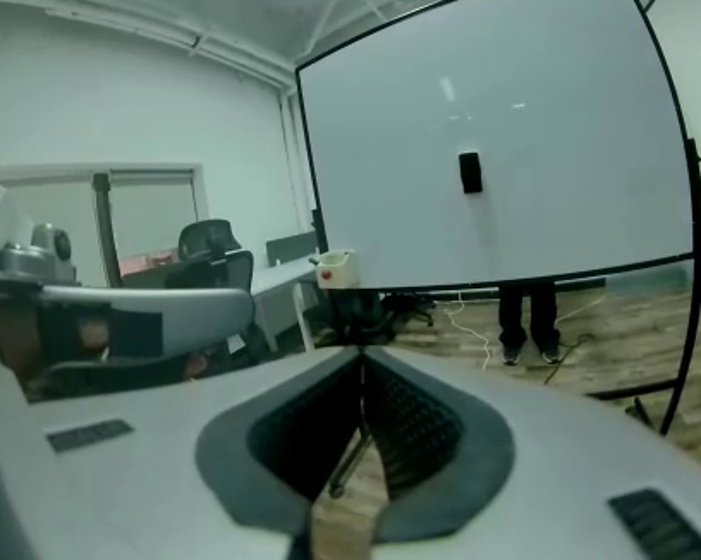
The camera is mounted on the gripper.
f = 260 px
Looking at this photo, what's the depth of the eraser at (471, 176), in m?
0.605 m from the camera.
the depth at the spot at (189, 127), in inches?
That's 68.9 in.
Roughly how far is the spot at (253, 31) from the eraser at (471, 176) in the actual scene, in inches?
Roughly 115.1 in.
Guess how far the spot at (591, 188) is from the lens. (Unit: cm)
Looks like 48.7 cm.
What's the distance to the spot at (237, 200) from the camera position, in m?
2.231 m, roughly.
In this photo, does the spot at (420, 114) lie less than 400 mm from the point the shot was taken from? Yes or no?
No
